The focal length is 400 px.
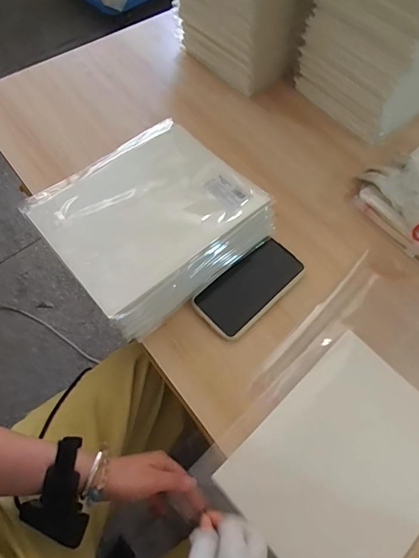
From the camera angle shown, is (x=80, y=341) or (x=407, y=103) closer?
(x=407, y=103)

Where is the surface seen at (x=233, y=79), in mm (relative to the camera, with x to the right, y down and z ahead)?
(47, -410, 801)

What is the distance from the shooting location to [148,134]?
0.593m

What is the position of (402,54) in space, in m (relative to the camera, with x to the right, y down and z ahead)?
(0.289, -0.340, 0.613)

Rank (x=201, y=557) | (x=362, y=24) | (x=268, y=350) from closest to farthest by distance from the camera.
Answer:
(x=201, y=557) < (x=268, y=350) < (x=362, y=24)

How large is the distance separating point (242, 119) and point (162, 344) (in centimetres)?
54.3

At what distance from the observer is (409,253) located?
2.056 ft

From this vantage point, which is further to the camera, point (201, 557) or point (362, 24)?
point (362, 24)

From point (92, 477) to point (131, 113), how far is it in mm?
863

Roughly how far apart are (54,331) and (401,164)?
112.8 centimetres

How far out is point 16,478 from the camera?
40.5cm

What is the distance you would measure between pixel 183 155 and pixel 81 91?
1.583ft

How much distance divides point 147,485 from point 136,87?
2.876 feet

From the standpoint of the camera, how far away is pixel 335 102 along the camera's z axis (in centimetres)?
75.9

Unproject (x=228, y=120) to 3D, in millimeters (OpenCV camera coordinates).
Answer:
(37, -348, 864)

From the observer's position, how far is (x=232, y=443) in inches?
19.51

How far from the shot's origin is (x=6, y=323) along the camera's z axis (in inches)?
52.66

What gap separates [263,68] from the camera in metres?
0.768

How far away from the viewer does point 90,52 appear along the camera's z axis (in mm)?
818

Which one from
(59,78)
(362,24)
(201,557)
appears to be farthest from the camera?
(59,78)

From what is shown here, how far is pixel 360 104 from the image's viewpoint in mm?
725

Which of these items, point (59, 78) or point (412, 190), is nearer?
point (412, 190)

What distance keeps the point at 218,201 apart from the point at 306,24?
0.412 m
